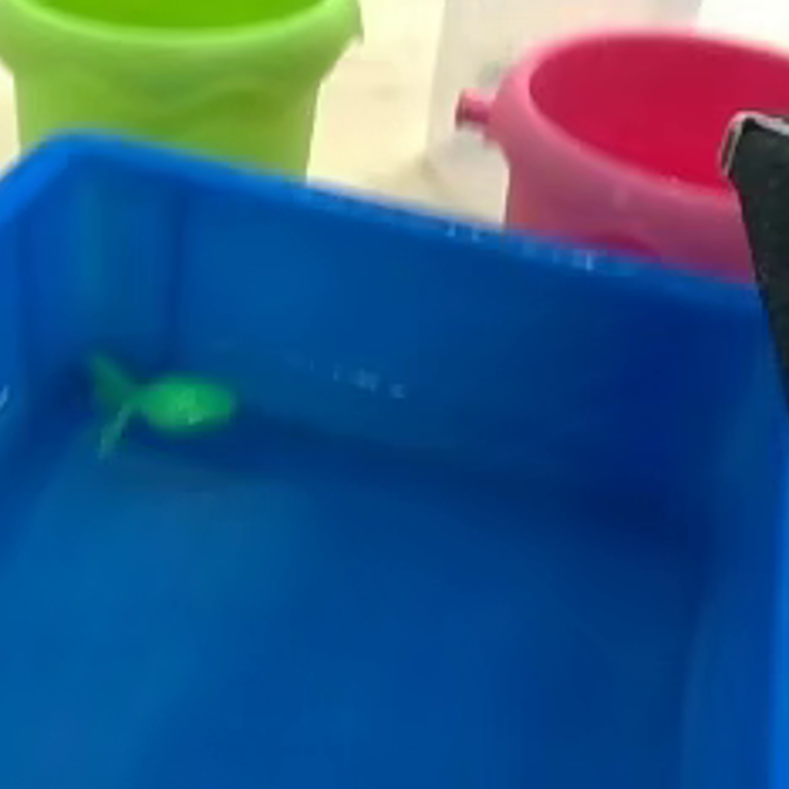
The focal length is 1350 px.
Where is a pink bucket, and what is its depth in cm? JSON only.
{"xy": [645, 102], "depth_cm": 41.2}
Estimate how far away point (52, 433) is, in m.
0.353
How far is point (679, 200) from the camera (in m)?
0.323
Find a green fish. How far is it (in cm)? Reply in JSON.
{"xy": [180, 406], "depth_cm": 35.7}
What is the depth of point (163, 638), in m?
0.296
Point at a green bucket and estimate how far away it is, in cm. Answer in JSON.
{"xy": [119, 38], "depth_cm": 37.9}
